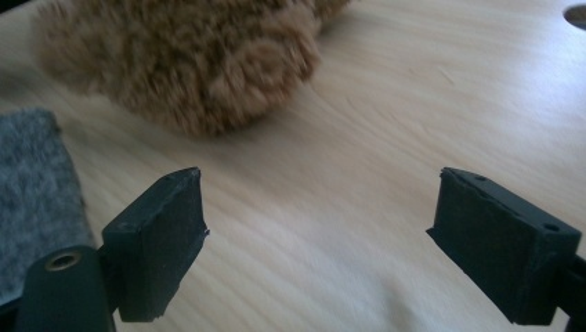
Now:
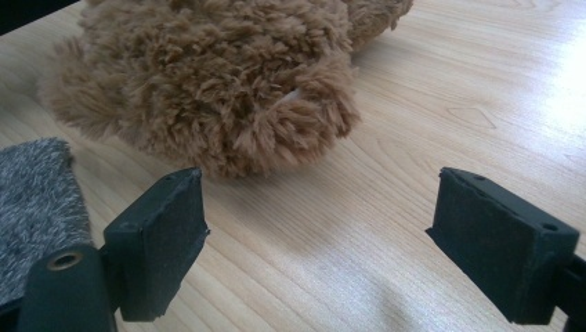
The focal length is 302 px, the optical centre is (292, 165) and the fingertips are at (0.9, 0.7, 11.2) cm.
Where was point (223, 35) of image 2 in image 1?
out of view
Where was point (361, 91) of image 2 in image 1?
[332, 58]
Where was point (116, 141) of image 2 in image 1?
[101, 100]
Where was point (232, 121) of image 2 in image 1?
[207, 67]
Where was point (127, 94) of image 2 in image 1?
[109, 45]
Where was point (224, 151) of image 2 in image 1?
[202, 101]
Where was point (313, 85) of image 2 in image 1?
[276, 29]
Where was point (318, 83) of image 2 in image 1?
[281, 28]
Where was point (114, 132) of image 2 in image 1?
[98, 86]
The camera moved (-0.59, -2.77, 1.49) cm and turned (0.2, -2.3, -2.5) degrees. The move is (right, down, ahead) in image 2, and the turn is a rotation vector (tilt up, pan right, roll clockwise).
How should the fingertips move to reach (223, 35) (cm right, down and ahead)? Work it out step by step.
Same point in image 1: out of view, so can't triangulate
Depth by eye ~ 12.6 cm
Right of the camera = (x - centre x) * depth / focal length = (223 - 292) * 12.6 / 302 = -2.9 cm
Down from the camera = (y - centre y) * depth / focal length = (35 - 165) * 12.6 / 302 = -5.4 cm
From the fingertips = (right, down, depth) - fingertips = (-2.9, -5.4, 12.6) - (0.9, 0.7, 11.2) = (-3.8, -6.1, 1.4) cm
Between the fingers? no
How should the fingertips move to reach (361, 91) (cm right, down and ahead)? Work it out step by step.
Same point in image 1: (332, 58)
Lens distortion: small
Corrected for the turn = (332, 58) rotated by (-0.2, 2.3, 2.5) degrees = (349, 61)
Shift in y = 61 - 91 = -30 px
Pixels from centre = 61 - 165 = -104 px
Depth = (focal length * move down - pixels from centre * move ahead) / shift = (302 * (-2.77) - (-104) * 1.49) / (-30) = (-836.54 - (-154.96)) / (-30) = -681.58 / (-30) = 22.7 cm
Right of the camera = (x - centre x) * depth / focal length = (361 - 292) * 22.7 / 302 = 5.2 cm
Down from the camera = (y - centre y) * depth / focal length = (91 - 165) * 22.7 / 302 = -5.6 cm
From the fingertips = (right, down, depth) - fingertips = (5.2, -5.6, 22.7) - (0.9, 0.7, 11.2) = (4.3, -6.3, 11.5) cm
Between the fingers? no
